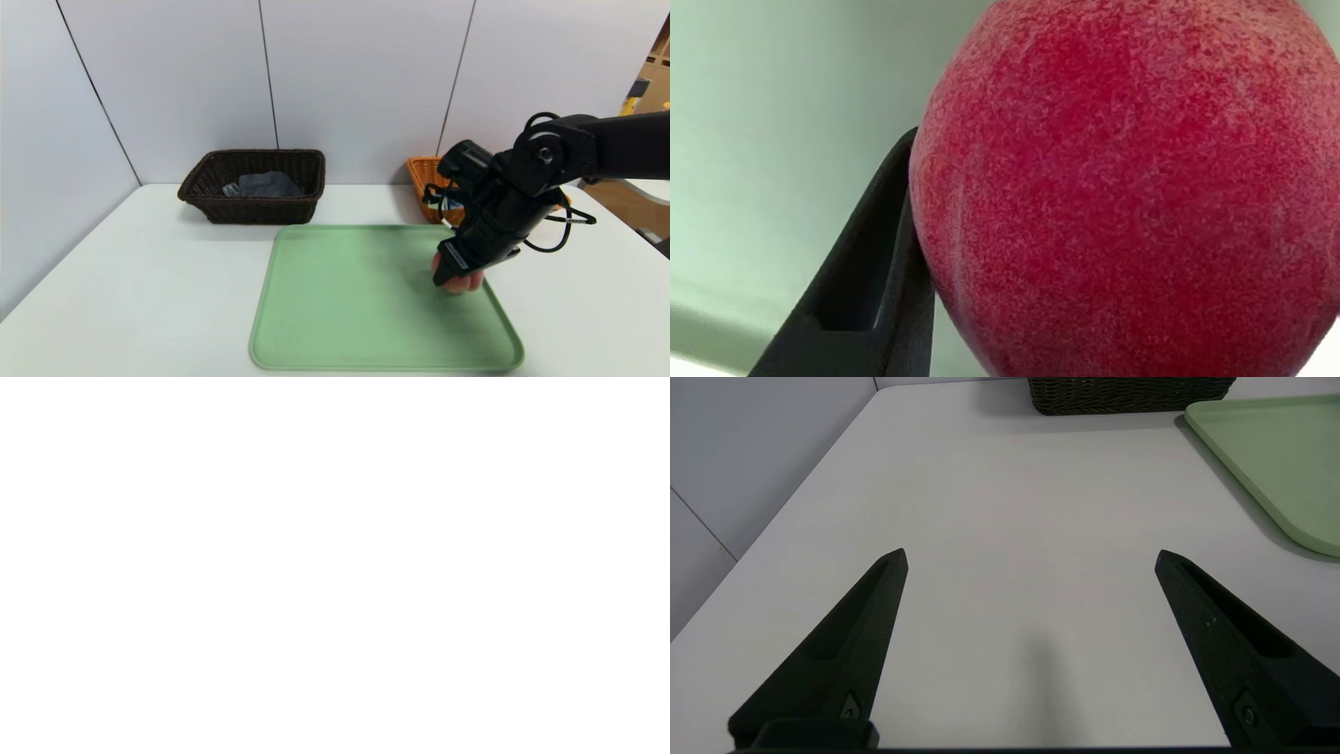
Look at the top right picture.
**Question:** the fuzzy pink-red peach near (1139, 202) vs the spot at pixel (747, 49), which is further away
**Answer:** The spot at pixel (747, 49)

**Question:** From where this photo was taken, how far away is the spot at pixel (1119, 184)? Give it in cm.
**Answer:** 7.4 centimetres

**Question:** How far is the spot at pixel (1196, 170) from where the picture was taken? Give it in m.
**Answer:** 0.072 metres

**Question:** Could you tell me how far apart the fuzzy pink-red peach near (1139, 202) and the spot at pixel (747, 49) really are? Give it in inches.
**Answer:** 4.4 inches

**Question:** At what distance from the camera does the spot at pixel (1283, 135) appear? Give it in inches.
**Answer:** 2.9 inches

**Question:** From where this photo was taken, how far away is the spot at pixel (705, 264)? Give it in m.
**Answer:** 0.189 metres

